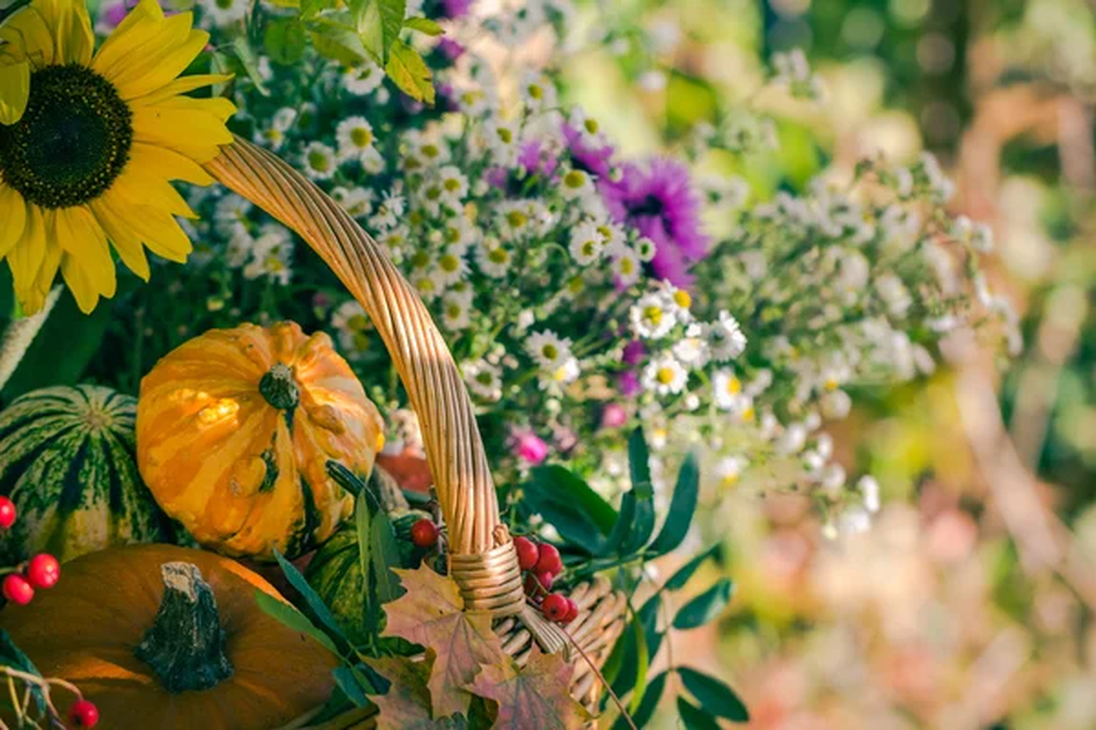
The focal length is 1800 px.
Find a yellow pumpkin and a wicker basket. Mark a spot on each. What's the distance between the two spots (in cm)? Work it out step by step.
Yellow pumpkin: pixel (254, 438), depth ~ 71.4 cm
Wicker basket: pixel (437, 418), depth ~ 65.3 cm
Offset in the image plane ~ 7.7 cm
Depth offset = 71.4 - 65.3 = 6.1 cm
Straight-line distance = sqrt(offset in the image plane**2 + depth offset**2) = sqrt(7.7**2 + 6.1**2) = 9.8 cm
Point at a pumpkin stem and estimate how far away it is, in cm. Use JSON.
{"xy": [185, 634], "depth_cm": 64.3}
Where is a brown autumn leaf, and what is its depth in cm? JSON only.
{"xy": [444, 636], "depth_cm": 63.0}
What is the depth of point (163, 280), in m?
0.837
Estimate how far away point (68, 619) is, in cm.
64.9
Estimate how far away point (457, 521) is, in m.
0.649
